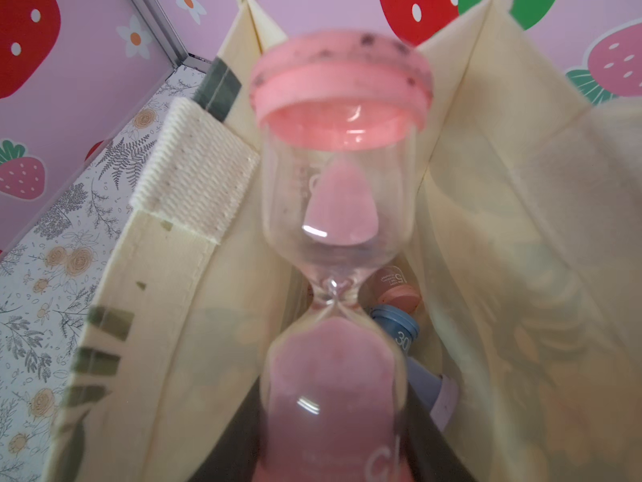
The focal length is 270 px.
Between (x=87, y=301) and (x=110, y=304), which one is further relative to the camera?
(x=87, y=301)

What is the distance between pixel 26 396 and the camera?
0.33 meters

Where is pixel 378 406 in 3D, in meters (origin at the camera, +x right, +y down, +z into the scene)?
(0.015, 0.041, 0.071)

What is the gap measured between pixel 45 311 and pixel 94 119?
12.32 inches

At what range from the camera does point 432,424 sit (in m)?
0.07

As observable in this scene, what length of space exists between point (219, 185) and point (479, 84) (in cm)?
11.0

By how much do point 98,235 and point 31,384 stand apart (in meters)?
0.18

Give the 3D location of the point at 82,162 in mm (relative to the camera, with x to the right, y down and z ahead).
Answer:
(-432, -134, 498)

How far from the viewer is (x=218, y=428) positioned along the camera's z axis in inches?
4.43

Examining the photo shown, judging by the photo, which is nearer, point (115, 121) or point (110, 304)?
point (110, 304)

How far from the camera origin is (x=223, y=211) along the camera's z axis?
0.12m

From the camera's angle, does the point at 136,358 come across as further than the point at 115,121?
No

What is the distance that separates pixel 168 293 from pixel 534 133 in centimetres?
14.1

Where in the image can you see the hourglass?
[336, 233]

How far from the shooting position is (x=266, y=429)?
0.07m

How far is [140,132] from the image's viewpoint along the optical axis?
0.46 metres

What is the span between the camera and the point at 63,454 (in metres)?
0.08

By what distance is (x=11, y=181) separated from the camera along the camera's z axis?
0.43 m
